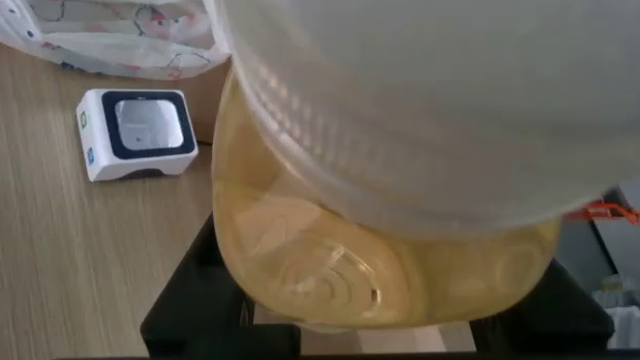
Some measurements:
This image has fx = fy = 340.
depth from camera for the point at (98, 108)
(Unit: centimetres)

roughly 36.1 centimetres

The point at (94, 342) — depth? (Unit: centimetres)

roughly 33.4 centimetres

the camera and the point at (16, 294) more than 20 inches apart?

no

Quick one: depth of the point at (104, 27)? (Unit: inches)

roughly 17.8 inches

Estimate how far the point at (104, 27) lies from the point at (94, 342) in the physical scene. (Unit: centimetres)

roughly 39.2 centimetres

